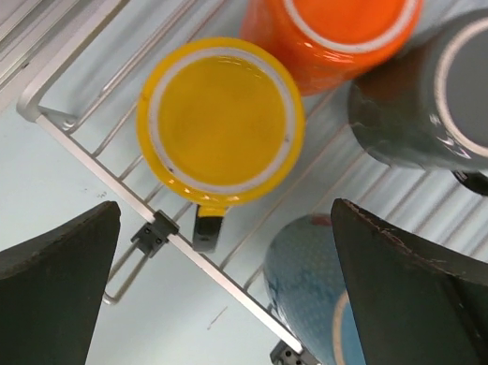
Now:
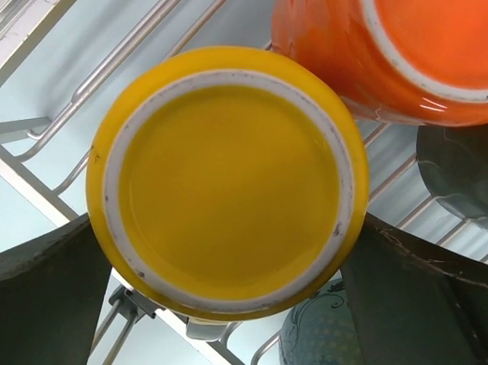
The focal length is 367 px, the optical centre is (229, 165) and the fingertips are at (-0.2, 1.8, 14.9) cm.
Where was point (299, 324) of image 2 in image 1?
[279, 247]
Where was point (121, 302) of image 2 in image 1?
[140, 240]
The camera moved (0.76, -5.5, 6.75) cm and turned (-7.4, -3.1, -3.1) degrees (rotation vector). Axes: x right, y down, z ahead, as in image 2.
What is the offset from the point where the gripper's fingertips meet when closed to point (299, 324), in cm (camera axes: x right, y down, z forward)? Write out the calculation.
In image 1: (279, 247)
Lens distortion: small
With the camera's turn undone = (279, 247) rotated by (7.4, 3.1, 3.1) degrees = (295, 202)
Shift in y = 202 − 324 = -122 px
Pixels from centre = 202 − 165 = 37 px
Depth = (focal length × move down − pixels from centre × move ahead) / shift = (367 × (-5.5) − 37 × 6.75) / (-122) = (-2018.5 − 249.75) / (-122) = -2268.25 / (-122) = 18.6 cm
Right of the camera = (x − centre x) × depth / focal length = (299 − 229) × 18.6 / 367 = 3.5 cm
Down from the camera = (y − centre y) × depth / focal length = (324 − 165) × 18.6 / 367 = 8.1 cm
From the fingertips = (right, down, depth) − fingertips = (3.5, 8.1, 18.6) − (-0.2, 1.8, 14.9) = (3.7, 6.3, 3.7) cm
Between the fingers? no
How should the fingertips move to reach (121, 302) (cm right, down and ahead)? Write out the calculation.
In image 1: (140, 240)
Lens distortion: small
With the camera's turn undone = (140, 240) rotated by (7.4, 3.1, 3.1) degrees = (160, 187)
Shift in y = 187 − 302 = -115 px
Pixels from centre = 187 − 165 = 22 px
Depth = (focal length × move down − pixels from centre × move ahead) / shift = (367 × (-5.5) − 22 × 6.75) / (-115) = (-2018.5 − 148.5) / (-115) = -2167 / (-115) = 18.8 cm
Right of the camera = (x − centre x) × depth / focal length = (121 − 229) × 18.8 / 367 = -5.5 cm
Down from the camera = (y − centre y) × depth / focal length = (302 − 165) × 18.8 / 367 = 7.0 cm
From the fingertips = (right, down, depth) − fingertips = (-5.5, 7.0, 18.8) − (-0.2, 1.8, 14.9) = (-5.3, 5.2, 3.9) cm
Between the fingers? no
